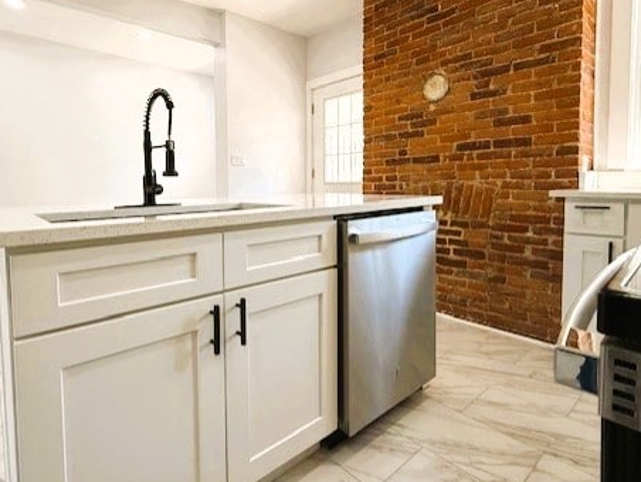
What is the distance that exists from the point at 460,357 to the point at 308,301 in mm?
1466

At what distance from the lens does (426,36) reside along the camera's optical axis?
121 inches

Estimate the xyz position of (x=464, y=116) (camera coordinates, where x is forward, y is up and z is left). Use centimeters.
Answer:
(292, 87, -98)

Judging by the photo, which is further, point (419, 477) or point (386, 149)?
point (386, 149)

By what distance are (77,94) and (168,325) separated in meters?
4.85

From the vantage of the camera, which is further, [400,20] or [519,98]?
[400,20]

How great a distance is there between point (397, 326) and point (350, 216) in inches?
20.1

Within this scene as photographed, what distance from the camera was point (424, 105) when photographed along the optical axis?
315 cm

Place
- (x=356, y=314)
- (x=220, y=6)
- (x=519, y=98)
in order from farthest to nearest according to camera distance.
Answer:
1. (x=220, y=6)
2. (x=519, y=98)
3. (x=356, y=314)

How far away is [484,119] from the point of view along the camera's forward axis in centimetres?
283

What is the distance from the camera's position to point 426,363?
197 centimetres

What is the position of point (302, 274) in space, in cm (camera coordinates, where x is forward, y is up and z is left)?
(136, -10, 6)

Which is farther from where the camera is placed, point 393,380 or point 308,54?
point 308,54

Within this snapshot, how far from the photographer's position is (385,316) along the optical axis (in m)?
1.65

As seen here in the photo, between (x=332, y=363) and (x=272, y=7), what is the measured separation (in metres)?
3.69

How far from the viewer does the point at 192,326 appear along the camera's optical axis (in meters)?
1.07

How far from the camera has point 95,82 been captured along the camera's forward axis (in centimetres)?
477

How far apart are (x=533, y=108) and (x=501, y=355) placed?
148 cm

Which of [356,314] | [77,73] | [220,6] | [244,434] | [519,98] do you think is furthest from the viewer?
[77,73]

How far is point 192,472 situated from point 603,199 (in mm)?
2275

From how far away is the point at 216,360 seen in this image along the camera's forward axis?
1132 mm

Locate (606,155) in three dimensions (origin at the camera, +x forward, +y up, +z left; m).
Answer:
(2.72, 0.54, -1.76)

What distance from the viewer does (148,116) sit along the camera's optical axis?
1485mm
